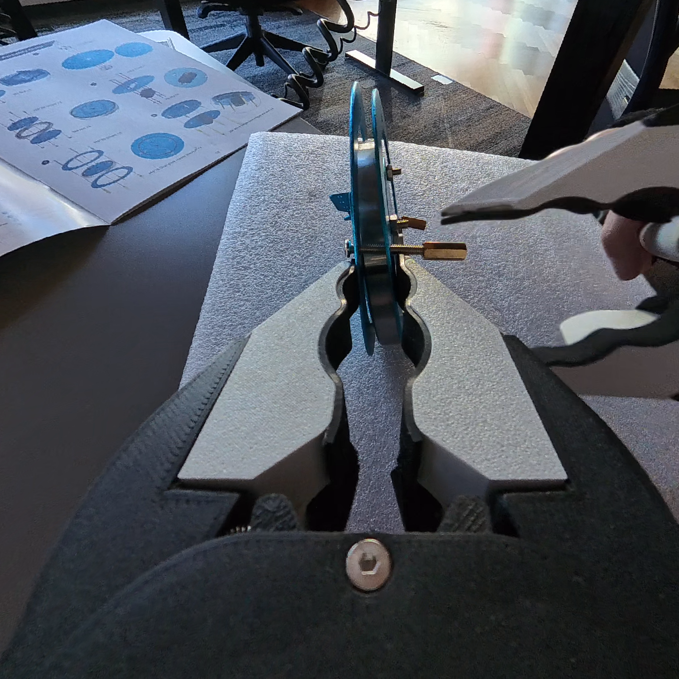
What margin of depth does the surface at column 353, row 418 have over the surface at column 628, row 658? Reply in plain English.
Compared with the surface at column 628, row 658, the surface at column 353, row 418 is farther from the lens by 0.145 meters.

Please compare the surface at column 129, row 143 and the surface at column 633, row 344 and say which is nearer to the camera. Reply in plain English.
Of the surface at column 129, row 143 and the surface at column 633, row 344, nearest the camera position is the surface at column 633, row 344.

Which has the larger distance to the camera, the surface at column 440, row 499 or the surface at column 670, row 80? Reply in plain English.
Of the two, the surface at column 440, row 499 and the surface at column 670, row 80, the farther is the surface at column 670, row 80.

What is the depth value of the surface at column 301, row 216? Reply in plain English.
The surface at column 301, row 216 is at a depth of 0.268 meters.

